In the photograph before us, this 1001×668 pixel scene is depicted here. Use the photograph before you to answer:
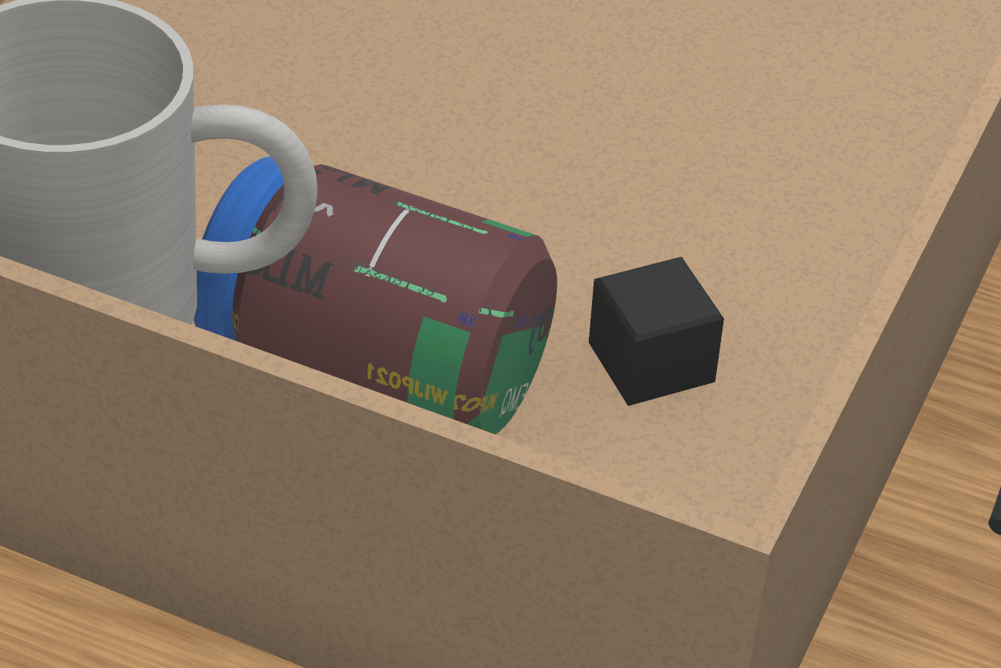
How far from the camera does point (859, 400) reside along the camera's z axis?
0.644 metres

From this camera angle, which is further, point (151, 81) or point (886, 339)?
point (151, 81)

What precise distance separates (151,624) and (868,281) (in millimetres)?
283

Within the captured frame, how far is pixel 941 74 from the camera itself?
3.016 ft

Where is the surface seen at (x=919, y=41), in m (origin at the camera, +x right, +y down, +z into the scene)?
(0.165, -0.115, 0.934)

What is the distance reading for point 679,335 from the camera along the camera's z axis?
0.767 m

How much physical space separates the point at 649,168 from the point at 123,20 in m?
0.237

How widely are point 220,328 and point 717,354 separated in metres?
0.163

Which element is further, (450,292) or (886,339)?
(450,292)

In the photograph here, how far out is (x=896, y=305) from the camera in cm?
65.2

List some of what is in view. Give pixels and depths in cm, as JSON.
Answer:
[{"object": "block", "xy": [655, 330], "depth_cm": 76.3}, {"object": "mug", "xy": [134, 178], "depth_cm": 67.1}]

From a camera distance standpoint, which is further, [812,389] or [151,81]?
[812,389]

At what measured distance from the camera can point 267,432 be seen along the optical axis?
0.639 metres

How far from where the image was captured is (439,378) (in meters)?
0.723

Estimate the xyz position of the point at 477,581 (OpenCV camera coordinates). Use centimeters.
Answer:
(-0.6, 6.7, 64.1)

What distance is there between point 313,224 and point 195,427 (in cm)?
10.8

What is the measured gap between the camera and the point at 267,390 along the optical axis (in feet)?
2.059

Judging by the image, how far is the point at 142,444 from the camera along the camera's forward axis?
2.189 feet
